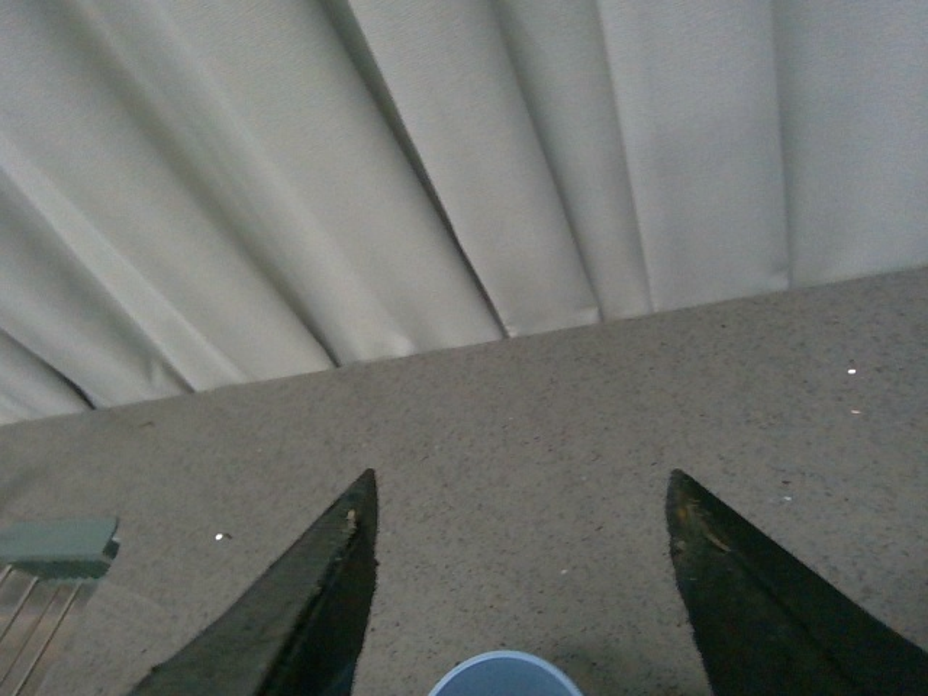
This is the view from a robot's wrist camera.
The camera sees the blue cup at a depth of 23.4 centimetres.
From the wrist cam's viewpoint, getting the tool on the blue cup means going down.
